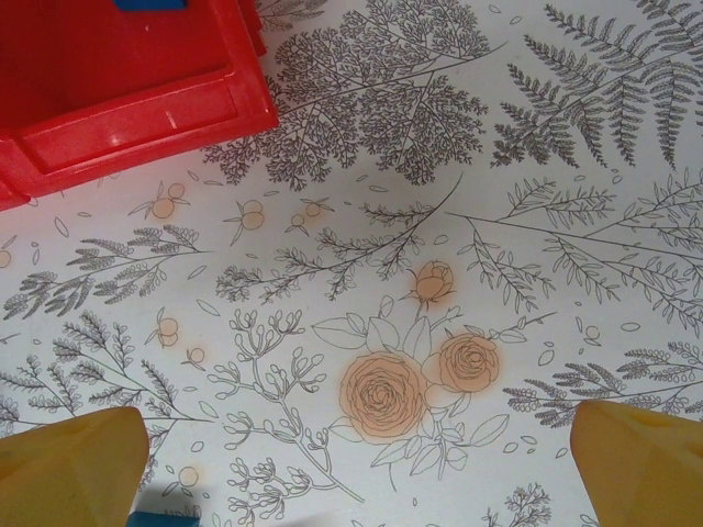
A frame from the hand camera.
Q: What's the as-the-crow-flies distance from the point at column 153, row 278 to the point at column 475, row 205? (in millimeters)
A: 162
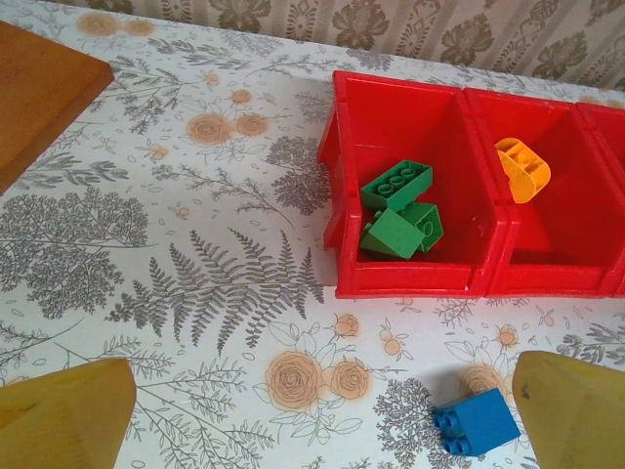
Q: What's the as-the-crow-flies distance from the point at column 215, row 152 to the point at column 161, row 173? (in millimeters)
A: 51
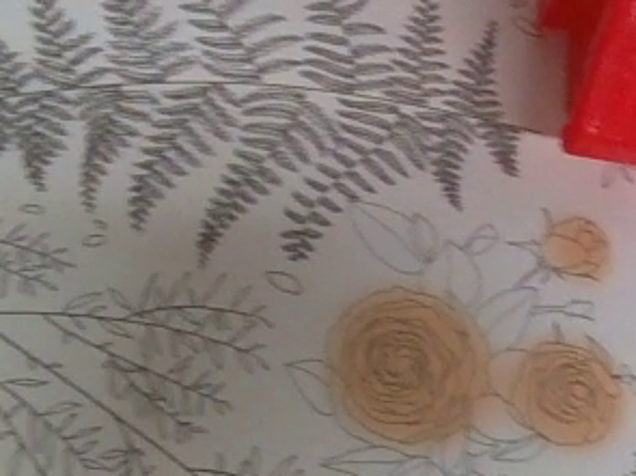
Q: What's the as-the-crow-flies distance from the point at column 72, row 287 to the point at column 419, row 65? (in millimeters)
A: 110
